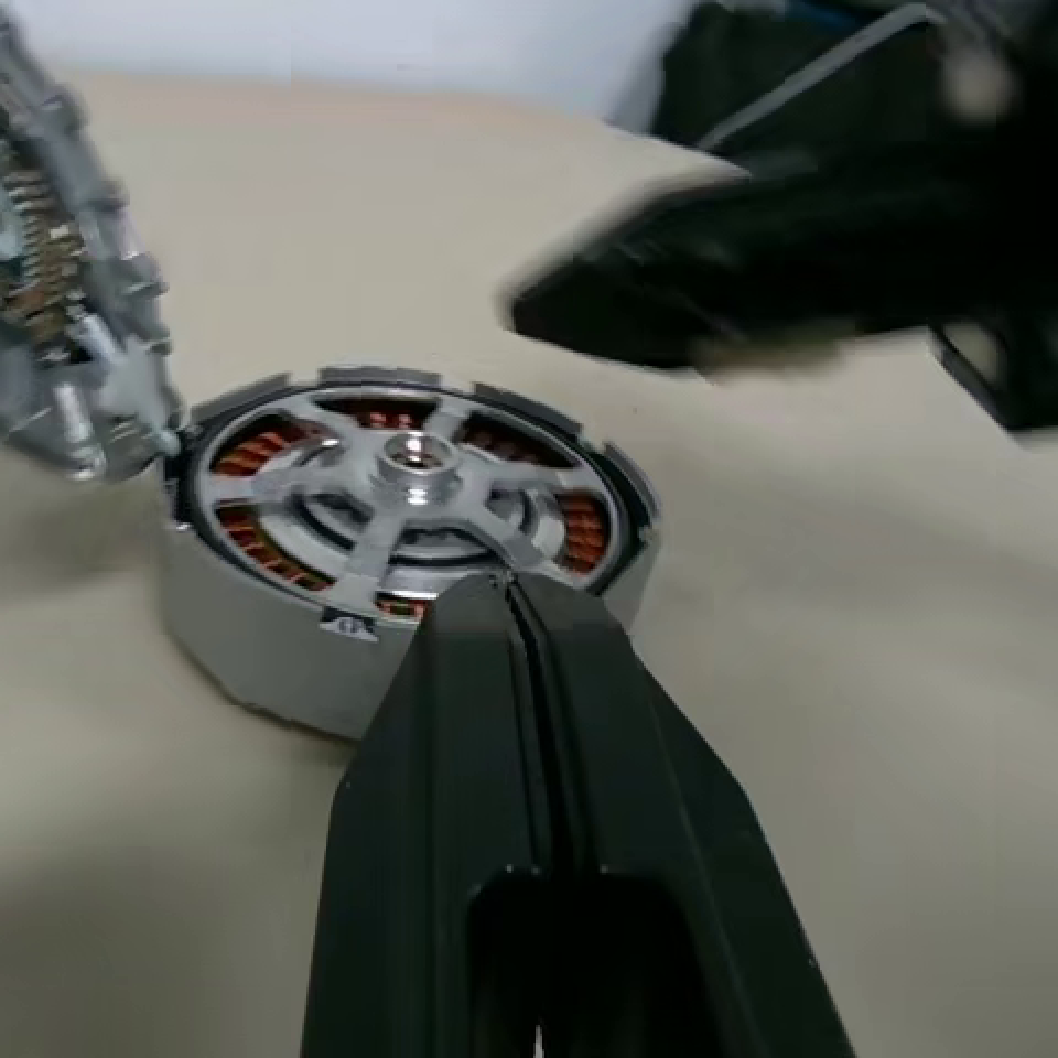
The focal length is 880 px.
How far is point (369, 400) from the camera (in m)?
0.190
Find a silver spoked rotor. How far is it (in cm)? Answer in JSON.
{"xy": [415, 472], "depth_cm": 16.1}
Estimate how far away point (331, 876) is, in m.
0.061
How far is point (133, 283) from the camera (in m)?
0.168
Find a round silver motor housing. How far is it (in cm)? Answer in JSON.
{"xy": [400, 554], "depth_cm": 14.9}
